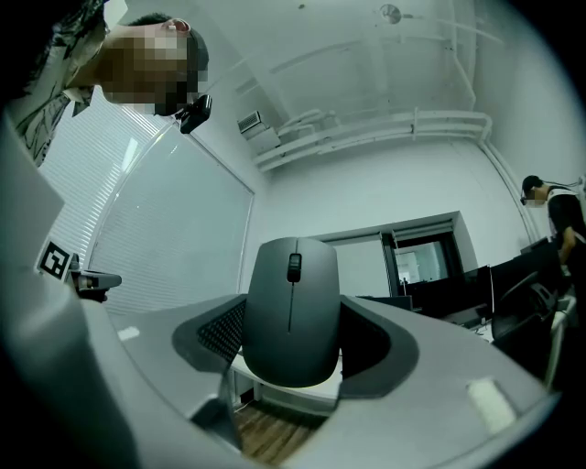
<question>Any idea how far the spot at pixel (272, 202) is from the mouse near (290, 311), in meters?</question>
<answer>A straight line from the spot at pixel (272, 202) to the mouse near (290, 311) would be 1.85 m long.</answer>
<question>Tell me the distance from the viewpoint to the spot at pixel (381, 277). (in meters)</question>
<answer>The range from the camera to the spot at pixel (381, 277) is 1.12 m.</answer>
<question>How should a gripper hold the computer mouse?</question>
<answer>Grip it gently by its two sides, keeping pressure off the buttons and scroll wheel.</answer>
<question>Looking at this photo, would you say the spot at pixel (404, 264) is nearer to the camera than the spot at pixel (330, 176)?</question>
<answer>yes</answer>
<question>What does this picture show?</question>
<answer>A fisheye view shows a dark computer mouse between the two jaws of a gripper in a white-walled room with people nearby.</answer>
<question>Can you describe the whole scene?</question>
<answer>A dark computer mouse sits between a gripper's jaws in the middle of a wide, distorted view of an indoor room. One person leans in at the upper left, and another in a dark cap stands at the right near dark office equipment. Behind them are white walls, a large pale board, a window and pipes running near the ceiling.</answer>
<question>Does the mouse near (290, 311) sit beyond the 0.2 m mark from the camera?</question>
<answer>no</answer>
